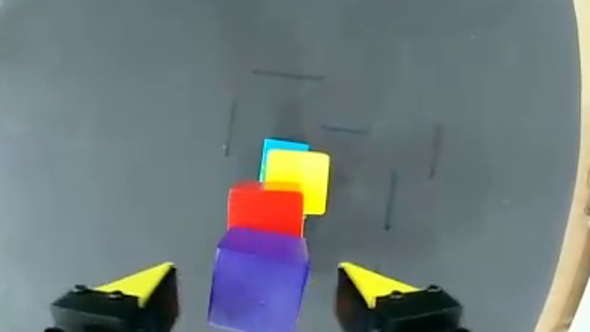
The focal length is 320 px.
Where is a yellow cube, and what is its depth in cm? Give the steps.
Location: (304, 170)
Opposite edges: (265, 180), (328, 184)
Size in pixels = sqrt((328 - 265)^2 + (184 - 180)^2) = 63 px
Physical size: about 3.1 cm
Distance = focal length * physical size / size in pixels = 320 * 3.1 / 63 = 15.7 cm
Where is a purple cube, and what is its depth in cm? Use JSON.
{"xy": [260, 266], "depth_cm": 9.3}
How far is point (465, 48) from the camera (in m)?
0.22
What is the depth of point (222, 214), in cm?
25.0
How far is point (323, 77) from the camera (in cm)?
23.9
